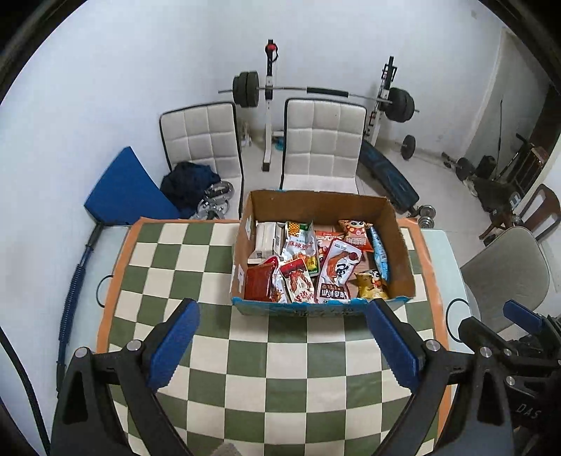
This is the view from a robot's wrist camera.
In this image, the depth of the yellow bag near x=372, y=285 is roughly 410 mm.
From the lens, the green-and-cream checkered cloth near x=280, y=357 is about 371 mm away.
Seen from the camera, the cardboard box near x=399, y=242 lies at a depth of 409 mm.
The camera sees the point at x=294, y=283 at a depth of 438 mm.
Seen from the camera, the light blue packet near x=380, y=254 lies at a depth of 453 mm.
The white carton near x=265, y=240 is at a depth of 474 mm.
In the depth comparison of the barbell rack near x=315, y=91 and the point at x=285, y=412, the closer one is the point at x=285, y=412.
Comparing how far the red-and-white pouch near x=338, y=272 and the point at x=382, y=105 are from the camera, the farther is the point at x=382, y=105.
